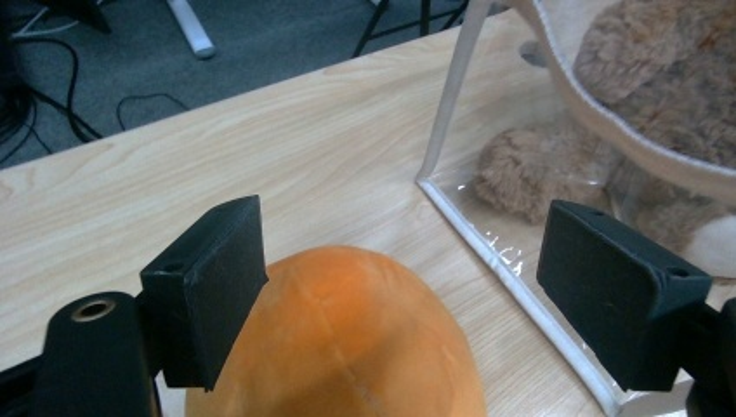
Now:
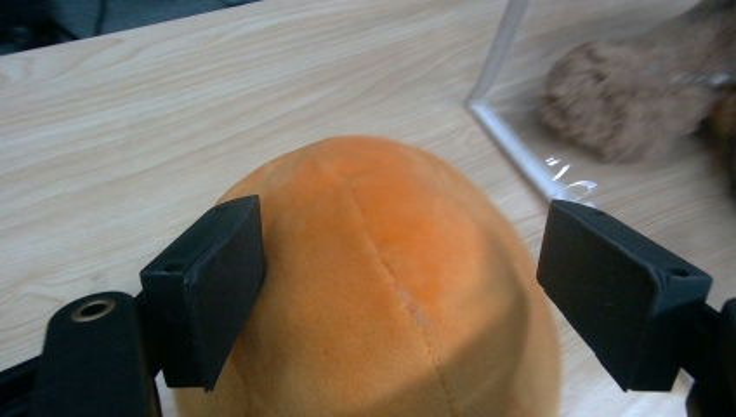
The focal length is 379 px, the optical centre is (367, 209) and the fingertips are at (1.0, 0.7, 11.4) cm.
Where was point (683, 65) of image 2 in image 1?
[582, 147]
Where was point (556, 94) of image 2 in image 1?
[486, 175]
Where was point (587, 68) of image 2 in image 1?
[508, 154]
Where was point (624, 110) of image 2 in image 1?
[539, 187]
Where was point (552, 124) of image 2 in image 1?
[485, 198]
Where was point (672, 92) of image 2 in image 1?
[576, 171]
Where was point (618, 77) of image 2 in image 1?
[532, 160]
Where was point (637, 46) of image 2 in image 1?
[546, 132]
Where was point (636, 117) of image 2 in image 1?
[549, 191]
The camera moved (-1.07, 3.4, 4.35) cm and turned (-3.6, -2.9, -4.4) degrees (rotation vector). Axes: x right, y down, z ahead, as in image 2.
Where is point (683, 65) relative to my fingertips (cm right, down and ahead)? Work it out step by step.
Match in image 1: (582, 147)
Lens distortion: small
Without the rotation = (582, 147) rotated by (3.6, 2.9, 4.4) degrees = (616, 138)
Parallax in y = 138 - 65 = 73 px
Pixels from centre = 138 - 209 = -71 px
Depth = (focal length * move down - pixels from centre * move ahead) / parallax = (379 * 3.4 - (-71) * 4.35) / 73 = (1288.6 - (-308.85)) / 73 = 1597.45 / 73 = 21.9 cm
Right of the camera: about 18.5 cm
Down from the camera: about -8.4 cm
Offset = (right, down, depth) - fingertips = (18.5, -8.4, 21.9) - (1.0, 0.7, 11.4) = (17.5, -9.1, 10.5) cm
Between the fingers? no
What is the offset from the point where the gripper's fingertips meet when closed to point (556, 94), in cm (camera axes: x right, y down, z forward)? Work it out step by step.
Match in image 1: (486, 175)
Lens distortion: small
Without the rotation = (486, 175) rotated by (3.6, 2.9, 4.4) degrees = (512, 160)
Parallax in y = 160 - 94 = 66 px
Pixels from centre = 160 - 209 = -49 px
Depth = (focal length * move down - pixels from centre * move ahead) / parallax = (379 * 3.4 - (-49) * 4.35) / 66 = (1288.6 - (-213.15)) / 66 = 1501.75 / 66 = 22.8 cm
Right of the camera = (x - centre x) * depth / focal length = (556 - 367) * 22.8 / 379 = 11.4 cm
Down from the camera = (y - centre y) * depth / focal length = (94 - 209) * 22.8 / 379 = -6.9 cm
Offset = (right, down, depth) - fingertips = (11.4, -6.9, 22.8) - (1.0, 0.7, 11.4) = (10.4, -7.6, 11.4) cm
Between the fingers? no
